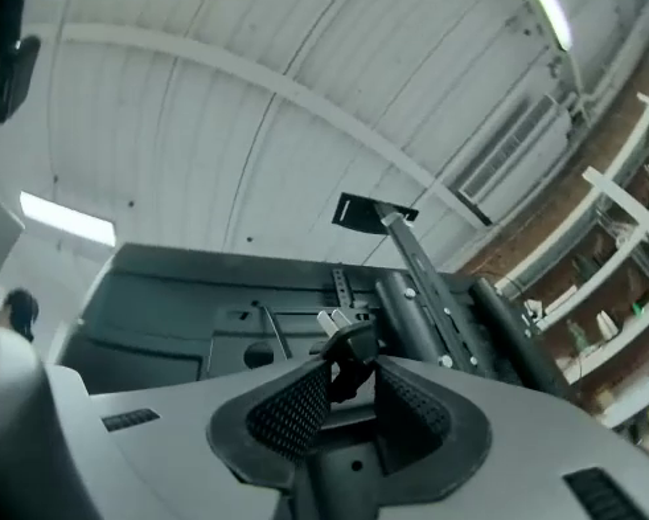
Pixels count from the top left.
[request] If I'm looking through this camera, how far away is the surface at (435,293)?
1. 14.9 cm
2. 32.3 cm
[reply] 2.
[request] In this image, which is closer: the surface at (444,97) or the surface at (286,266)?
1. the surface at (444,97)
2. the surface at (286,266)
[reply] 2.
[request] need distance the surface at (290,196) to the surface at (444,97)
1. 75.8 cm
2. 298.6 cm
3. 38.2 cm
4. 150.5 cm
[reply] 4.
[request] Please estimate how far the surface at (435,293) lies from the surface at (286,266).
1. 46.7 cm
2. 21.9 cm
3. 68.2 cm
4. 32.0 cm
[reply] 4.
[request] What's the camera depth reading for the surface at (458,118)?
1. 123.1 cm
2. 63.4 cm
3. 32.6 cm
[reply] 1.
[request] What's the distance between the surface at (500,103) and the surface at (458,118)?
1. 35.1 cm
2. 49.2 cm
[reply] 2.
